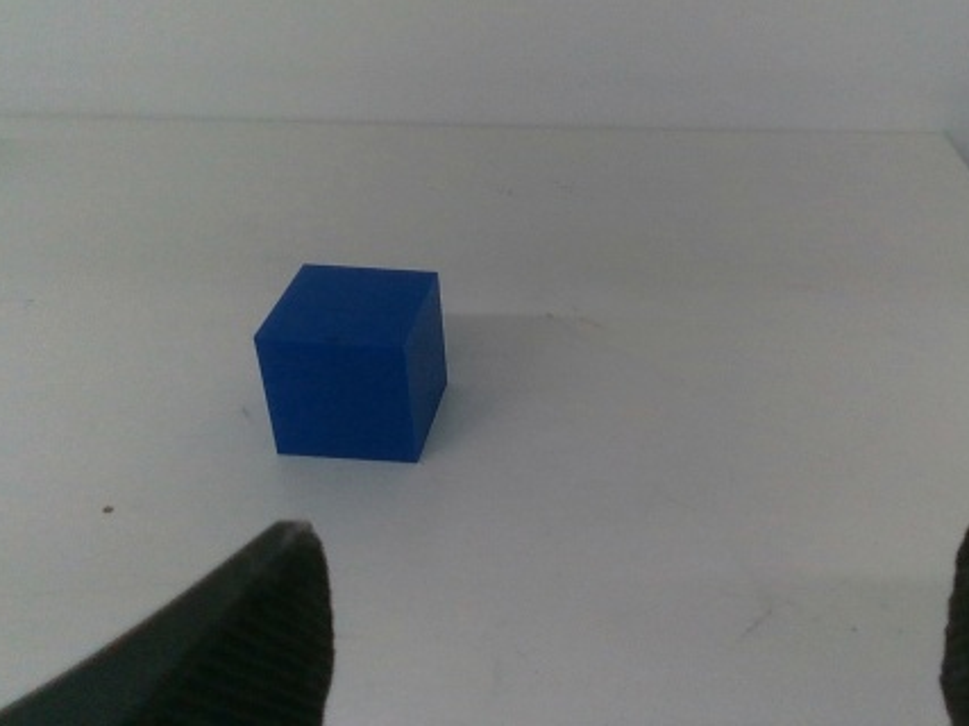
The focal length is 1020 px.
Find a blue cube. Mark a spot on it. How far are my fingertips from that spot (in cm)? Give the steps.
Where the fingertips would meet: at (638, 599), depth: about 11.9 cm
Blue cube: at (350, 364), depth: about 33.8 cm
Ahead = object depth - fingertip depth = 33.8 - 11.9 = 21.9 cm
Right of the fingertips: about -8.1 cm
Down from the fingertips: about -1.8 cm
Distance = sqrt(ahead^2 + right^2 + down^2) = sqrt(21.9^2 + (-8.1)^2 + (-1.8)^2) = 23.4 cm
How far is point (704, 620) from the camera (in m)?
0.303
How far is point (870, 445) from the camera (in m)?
0.374
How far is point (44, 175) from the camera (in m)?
0.565
